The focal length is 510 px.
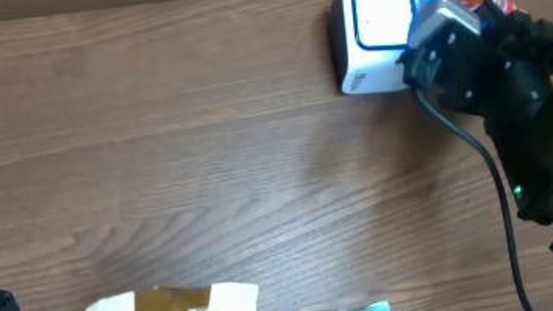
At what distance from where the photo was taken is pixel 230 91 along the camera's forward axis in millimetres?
577

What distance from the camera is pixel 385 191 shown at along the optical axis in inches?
22.20

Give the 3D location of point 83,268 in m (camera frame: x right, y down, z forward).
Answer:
(-0.187, 0.109, 0.496)

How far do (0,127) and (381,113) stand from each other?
16.41 inches

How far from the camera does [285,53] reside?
60.3 cm

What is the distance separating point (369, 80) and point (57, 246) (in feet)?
1.217

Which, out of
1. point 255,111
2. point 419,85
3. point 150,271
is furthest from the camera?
point 255,111

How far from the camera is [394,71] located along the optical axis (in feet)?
1.834

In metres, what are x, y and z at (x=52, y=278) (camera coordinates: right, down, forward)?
(-0.214, 0.118, 0.489)

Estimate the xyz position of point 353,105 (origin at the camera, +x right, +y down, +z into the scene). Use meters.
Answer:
(0.091, -0.059, 0.594)

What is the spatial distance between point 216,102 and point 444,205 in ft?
0.922

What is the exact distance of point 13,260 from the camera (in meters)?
0.490

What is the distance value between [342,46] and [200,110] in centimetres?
17.3

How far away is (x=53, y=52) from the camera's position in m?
0.563

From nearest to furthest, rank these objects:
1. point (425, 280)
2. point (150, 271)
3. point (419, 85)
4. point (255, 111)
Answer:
1. point (419, 85)
2. point (150, 271)
3. point (425, 280)
4. point (255, 111)

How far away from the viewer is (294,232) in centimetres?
53.6

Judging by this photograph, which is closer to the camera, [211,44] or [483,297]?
[483,297]

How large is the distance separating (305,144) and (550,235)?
300 mm

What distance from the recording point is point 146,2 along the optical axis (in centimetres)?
60.3

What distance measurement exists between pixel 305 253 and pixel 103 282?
7.90 inches

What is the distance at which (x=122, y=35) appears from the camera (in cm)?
58.2

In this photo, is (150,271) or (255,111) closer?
(150,271)

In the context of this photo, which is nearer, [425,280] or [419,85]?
[419,85]
